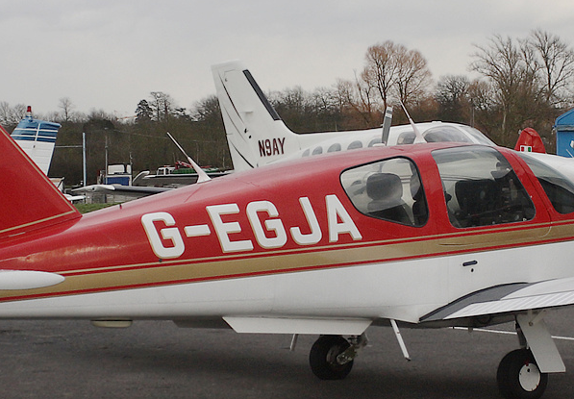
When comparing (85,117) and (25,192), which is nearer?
(25,192)

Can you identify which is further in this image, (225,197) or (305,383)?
(305,383)

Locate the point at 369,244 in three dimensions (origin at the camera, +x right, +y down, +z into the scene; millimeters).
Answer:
(578, 318, 6437)

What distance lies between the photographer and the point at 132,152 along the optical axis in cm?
6639

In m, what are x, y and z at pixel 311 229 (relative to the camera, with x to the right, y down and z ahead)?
(0.17, 0.21, 6.32)

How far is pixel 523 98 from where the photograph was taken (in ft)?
212

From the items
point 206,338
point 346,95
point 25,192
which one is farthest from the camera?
point 346,95

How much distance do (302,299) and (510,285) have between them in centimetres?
169

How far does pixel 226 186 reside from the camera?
6.41 meters

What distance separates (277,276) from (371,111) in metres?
57.8

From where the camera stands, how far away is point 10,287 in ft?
17.4

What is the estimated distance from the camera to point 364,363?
8.37 m

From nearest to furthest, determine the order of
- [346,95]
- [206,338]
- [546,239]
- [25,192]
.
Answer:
[25,192] < [546,239] < [206,338] < [346,95]

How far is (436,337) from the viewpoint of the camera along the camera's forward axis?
972 centimetres

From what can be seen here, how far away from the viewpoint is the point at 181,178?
33.2 m

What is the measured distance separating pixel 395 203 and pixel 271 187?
93cm

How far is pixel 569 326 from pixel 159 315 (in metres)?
6.29

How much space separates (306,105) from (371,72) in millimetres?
7174

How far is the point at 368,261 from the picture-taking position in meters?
6.42

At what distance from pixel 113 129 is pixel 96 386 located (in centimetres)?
5961

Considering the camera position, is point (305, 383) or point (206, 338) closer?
point (305, 383)

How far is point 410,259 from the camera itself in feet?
21.4

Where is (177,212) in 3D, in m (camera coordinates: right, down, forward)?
(-0.72, 0.09, 6.04)
